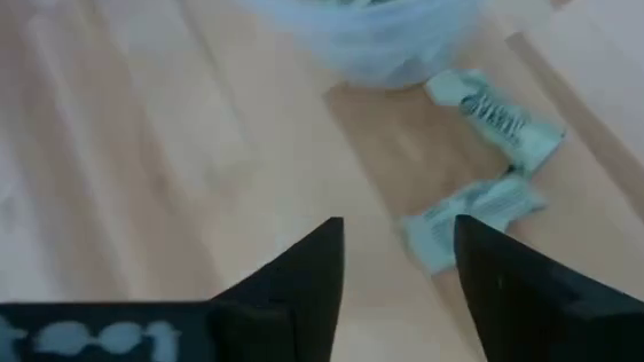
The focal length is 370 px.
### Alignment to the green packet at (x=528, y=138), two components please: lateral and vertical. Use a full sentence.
Along its own axes, the gripper should go toward the green packet at (x=528, y=138) by 6.4 centimeters to the right and 1.0 centimeters up.

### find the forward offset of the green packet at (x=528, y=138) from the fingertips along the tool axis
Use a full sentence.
Along the gripper's pointing direction, the green packet at (x=528, y=138) lies ahead of the fingertips by 7.1 centimeters.

